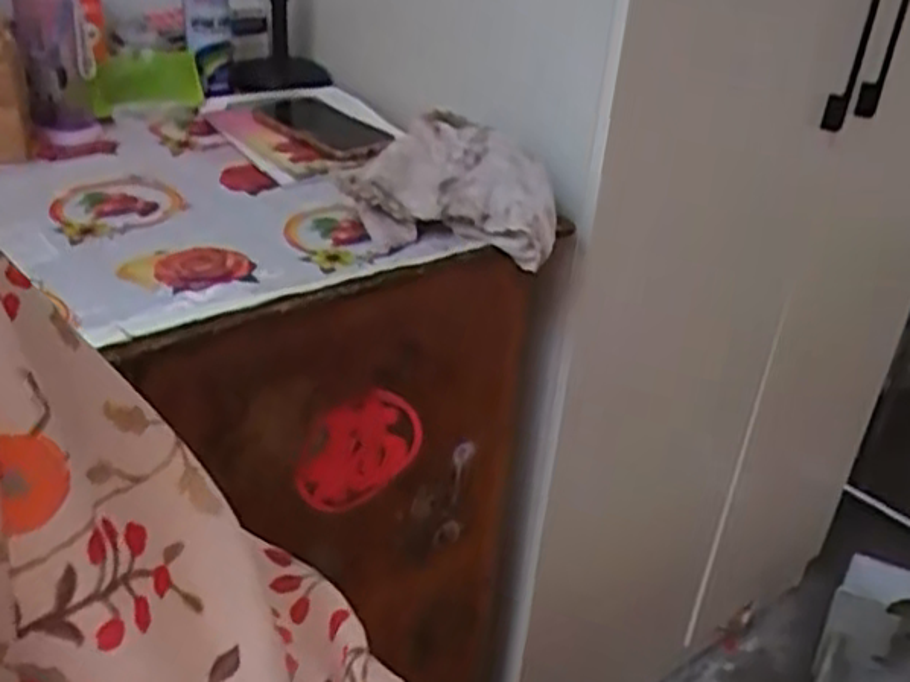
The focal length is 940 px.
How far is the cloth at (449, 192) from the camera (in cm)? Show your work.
Opposite edges: (338, 185), (552, 185)
True size ≈ 18.6 cm
Size in pixels = 552 − 338 = 214 px
Distance from the camera = focal length × true size / size in pixels = 940 × 18.6 / 214 = 81.7 cm
